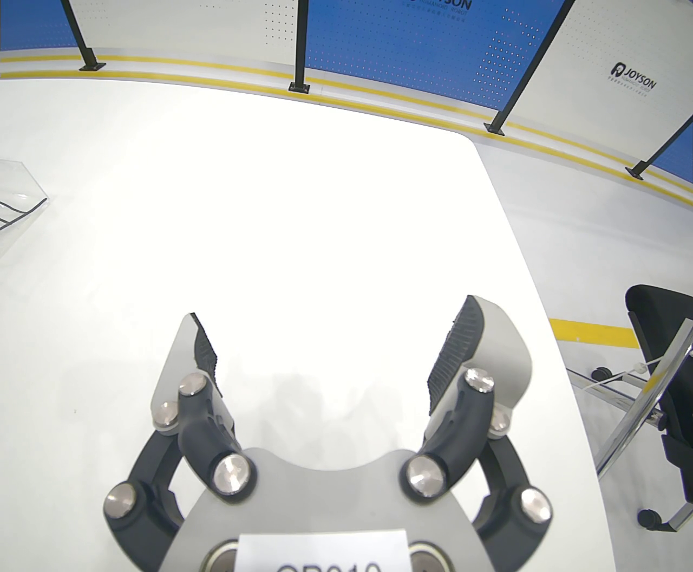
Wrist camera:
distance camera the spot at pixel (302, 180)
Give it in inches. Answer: 11.7 inches
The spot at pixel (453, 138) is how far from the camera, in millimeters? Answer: 403 millimeters
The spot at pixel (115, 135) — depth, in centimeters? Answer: 29.9 centimeters
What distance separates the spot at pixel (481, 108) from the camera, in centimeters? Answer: 182.9 centimeters
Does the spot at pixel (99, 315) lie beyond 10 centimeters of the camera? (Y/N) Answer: Y
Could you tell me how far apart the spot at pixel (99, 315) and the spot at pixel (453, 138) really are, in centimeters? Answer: 49.5 centimeters
